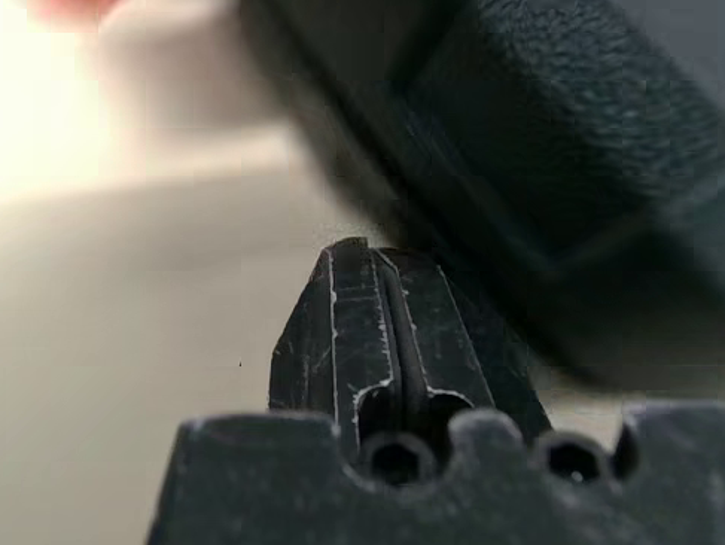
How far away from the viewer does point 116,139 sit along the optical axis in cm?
10.7

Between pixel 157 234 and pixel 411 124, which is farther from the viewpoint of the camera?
pixel 157 234

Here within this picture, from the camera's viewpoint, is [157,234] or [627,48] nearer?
[627,48]

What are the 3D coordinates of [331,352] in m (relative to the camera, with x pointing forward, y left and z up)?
(0.064, 0.003, -0.009)

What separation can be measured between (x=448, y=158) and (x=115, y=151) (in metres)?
0.07

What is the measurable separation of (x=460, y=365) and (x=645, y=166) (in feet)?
0.10

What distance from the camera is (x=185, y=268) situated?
0.337 feet

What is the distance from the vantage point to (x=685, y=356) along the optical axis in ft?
0.26

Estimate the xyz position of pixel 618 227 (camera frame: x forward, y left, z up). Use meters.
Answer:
(0.068, -0.029, 0.005)

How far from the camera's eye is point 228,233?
10.5 centimetres

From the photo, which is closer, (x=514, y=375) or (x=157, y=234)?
(x=514, y=375)

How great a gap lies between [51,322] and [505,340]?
2.96 inches

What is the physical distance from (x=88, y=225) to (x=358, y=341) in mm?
64

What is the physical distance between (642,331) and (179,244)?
0.07m

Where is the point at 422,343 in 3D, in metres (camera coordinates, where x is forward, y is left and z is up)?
(0.066, -0.006, -0.008)

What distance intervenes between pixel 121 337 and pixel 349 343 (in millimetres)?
52

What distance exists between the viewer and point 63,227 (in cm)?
10.3

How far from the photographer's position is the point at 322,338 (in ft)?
0.22

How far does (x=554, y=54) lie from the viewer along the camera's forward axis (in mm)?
58

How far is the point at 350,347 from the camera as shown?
0.06 meters

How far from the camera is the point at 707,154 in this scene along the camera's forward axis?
0.213 ft
